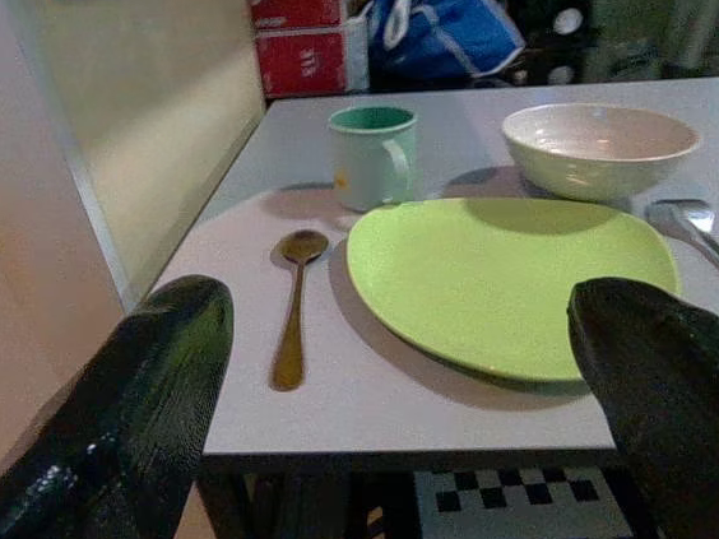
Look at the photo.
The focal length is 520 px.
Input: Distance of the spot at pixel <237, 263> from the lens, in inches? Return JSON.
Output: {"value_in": 16.0}
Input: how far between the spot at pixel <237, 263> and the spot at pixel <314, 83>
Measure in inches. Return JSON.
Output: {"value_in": 21.1}
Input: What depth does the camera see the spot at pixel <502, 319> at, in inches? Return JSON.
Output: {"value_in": 12.7}
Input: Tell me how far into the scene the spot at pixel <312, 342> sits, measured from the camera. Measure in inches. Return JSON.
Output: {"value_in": 12.7}
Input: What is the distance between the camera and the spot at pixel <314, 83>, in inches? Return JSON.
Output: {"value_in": 33.4}
